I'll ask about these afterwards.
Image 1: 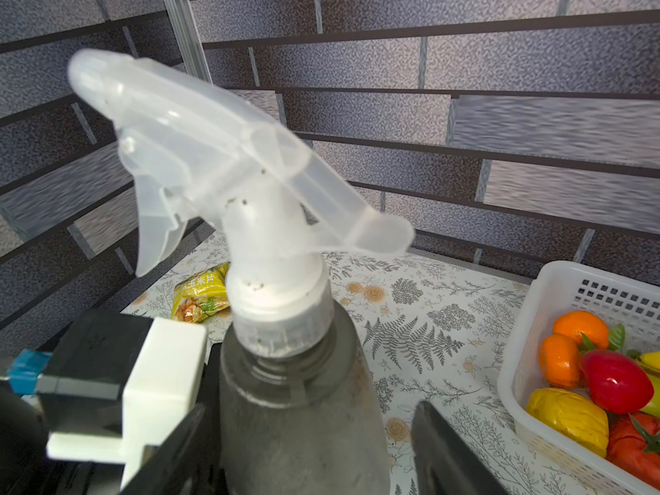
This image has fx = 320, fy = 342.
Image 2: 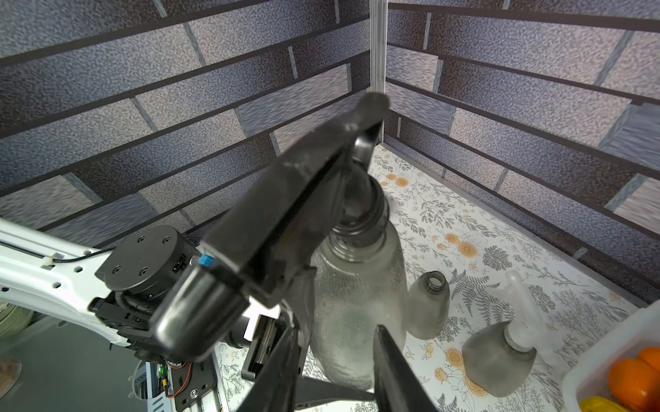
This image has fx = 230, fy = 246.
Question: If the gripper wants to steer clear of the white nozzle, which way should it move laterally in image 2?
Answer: Left.

